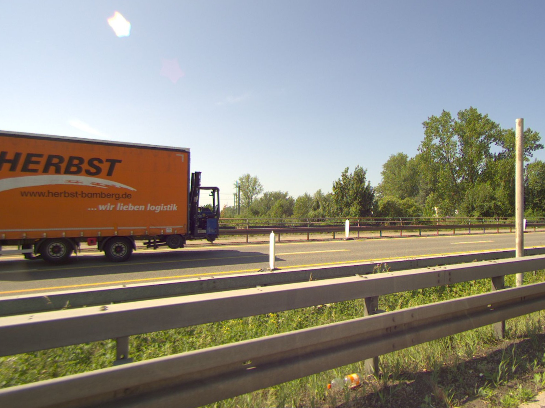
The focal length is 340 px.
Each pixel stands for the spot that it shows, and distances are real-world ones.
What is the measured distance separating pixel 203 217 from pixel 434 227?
24.5 m

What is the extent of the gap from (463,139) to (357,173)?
31175mm

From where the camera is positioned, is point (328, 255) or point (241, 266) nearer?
point (241, 266)

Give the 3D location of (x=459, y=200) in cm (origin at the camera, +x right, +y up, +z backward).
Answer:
(3086, 62, -5368)

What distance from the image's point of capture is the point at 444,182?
52.1 m

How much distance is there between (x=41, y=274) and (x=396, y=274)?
9.52 m

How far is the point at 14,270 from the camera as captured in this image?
1035cm

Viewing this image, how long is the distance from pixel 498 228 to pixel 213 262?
28.7 m

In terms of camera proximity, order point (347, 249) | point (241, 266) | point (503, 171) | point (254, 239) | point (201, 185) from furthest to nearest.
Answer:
1. point (503, 171)
2. point (254, 239)
3. point (347, 249)
4. point (201, 185)
5. point (241, 266)

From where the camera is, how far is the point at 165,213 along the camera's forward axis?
12.7 meters

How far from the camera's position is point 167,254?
13219 millimetres

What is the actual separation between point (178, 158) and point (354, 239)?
37.3 feet

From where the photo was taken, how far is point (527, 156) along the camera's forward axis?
1650 inches

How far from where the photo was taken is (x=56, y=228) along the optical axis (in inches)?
444

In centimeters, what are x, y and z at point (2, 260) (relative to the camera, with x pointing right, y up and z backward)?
(-924, -189, -1207)

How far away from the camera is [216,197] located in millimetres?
14452

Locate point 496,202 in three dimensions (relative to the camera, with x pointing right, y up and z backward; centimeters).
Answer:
(2857, 14, -4111)

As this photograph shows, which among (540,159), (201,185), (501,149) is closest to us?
(201,185)

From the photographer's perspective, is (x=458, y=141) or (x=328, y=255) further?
(x=458, y=141)

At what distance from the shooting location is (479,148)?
48307 millimetres

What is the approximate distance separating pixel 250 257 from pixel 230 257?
754 mm

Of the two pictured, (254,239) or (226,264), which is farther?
(254,239)

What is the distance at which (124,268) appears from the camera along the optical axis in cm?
1075
